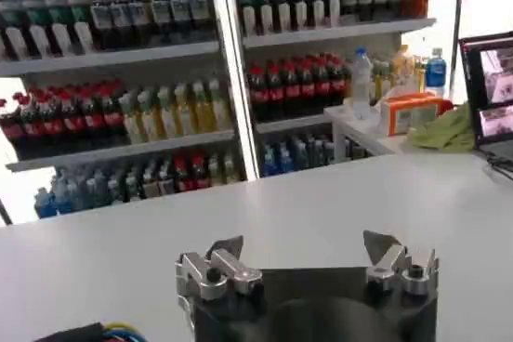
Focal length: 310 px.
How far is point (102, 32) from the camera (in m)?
1.158
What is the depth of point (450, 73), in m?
1.404
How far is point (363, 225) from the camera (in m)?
0.465
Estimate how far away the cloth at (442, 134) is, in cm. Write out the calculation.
True size ≈ 8.5 cm
Endpoints: (436, 119), (451, 152)
Size in pixels = √((451 − 436)² + (152 − 119)²) = 36 px
Depth = focal length × true size / size in pixels = 310 × 8.5 / 36 = 73.2 cm
